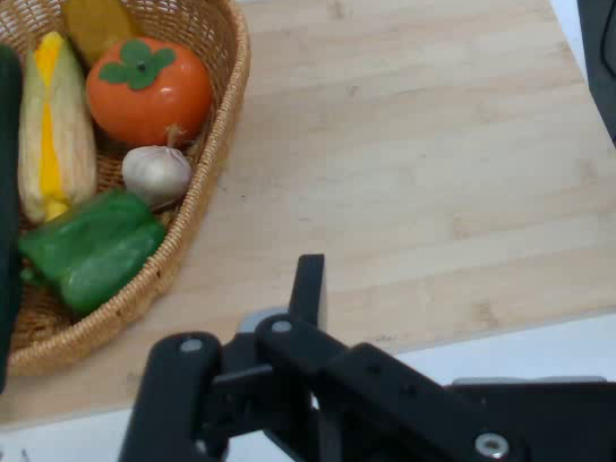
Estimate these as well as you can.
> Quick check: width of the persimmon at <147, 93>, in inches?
3.5 inches.
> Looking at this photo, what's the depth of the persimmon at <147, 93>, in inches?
19.6 inches.
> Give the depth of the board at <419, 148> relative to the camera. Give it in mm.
547 millimeters.
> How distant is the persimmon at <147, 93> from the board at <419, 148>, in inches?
8.3 inches.
